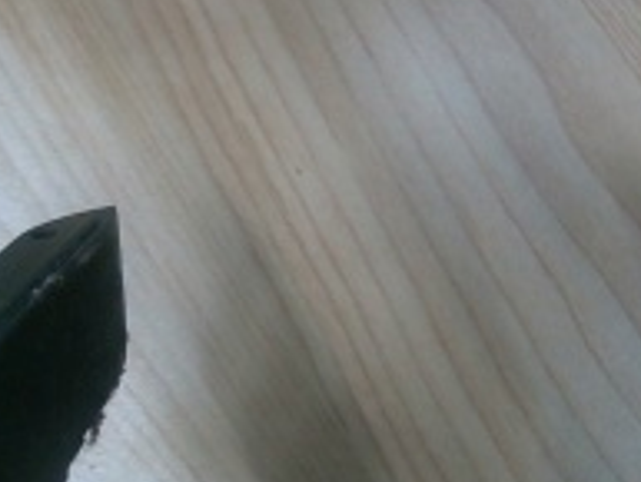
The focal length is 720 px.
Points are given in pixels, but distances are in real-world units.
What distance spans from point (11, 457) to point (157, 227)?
0.245ft

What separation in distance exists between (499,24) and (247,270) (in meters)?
0.073

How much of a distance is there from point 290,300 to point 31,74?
0.071m

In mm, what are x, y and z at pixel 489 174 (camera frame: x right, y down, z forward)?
(33, -13, 142)

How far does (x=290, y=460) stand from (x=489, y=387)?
39 millimetres

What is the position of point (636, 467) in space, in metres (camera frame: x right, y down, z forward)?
(0.057, 0.041, 0.130)

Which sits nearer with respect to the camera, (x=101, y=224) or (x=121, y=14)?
(x=101, y=224)

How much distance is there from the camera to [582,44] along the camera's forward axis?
0.147m

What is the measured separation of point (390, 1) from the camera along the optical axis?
0.150m

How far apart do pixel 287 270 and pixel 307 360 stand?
1.7 cm

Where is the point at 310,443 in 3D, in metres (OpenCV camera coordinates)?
(-0.002, 0.036, 0.131)

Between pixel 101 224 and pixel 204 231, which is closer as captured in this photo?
pixel 101 224

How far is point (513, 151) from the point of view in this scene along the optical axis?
0.468ft

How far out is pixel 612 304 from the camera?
13.6 centimetres

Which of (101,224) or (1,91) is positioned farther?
(1,91)

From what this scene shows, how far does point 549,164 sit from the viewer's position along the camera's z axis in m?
0.142

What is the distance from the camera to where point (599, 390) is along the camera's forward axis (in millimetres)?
133

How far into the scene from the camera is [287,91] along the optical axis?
14.6 cm

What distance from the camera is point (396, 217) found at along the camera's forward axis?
5.52 inches

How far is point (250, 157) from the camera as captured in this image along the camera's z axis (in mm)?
143

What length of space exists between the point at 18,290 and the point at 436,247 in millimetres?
85
